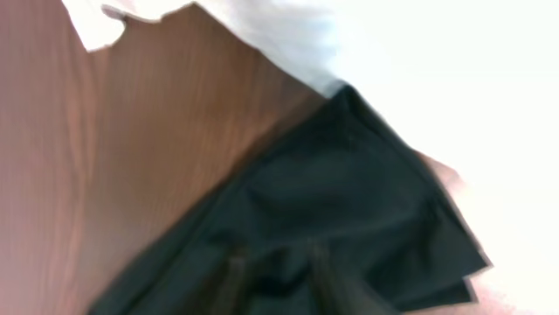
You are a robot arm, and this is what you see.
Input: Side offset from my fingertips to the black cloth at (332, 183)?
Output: Right 1.3 in.
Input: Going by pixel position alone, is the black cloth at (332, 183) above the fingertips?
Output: Yes.
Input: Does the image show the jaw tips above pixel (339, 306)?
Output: Yes.
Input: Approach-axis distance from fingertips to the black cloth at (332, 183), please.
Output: About 3.1 in.
